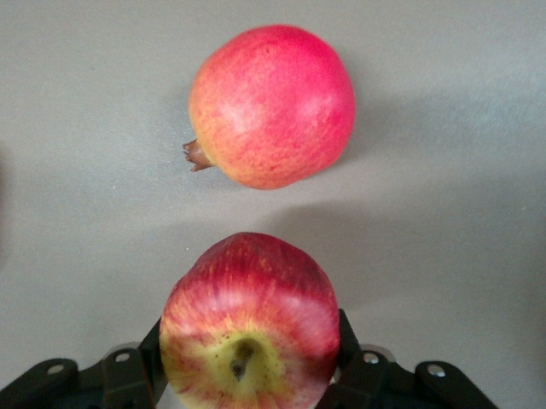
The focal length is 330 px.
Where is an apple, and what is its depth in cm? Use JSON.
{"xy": [249, 327], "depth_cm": 10.6}
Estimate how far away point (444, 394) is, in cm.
9.3
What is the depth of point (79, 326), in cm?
23.5
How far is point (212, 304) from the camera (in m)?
0.106
